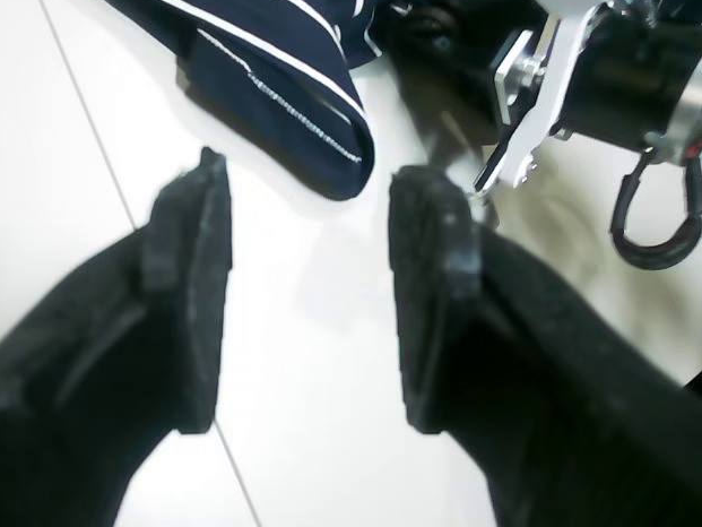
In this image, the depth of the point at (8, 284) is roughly 223 mm.
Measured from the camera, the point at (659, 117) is 275 mm away.
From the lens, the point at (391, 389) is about 289 mm away.
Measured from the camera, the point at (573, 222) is 374 mm away.
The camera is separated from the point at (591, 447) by 64 mm.
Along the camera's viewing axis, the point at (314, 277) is 283 mm out.
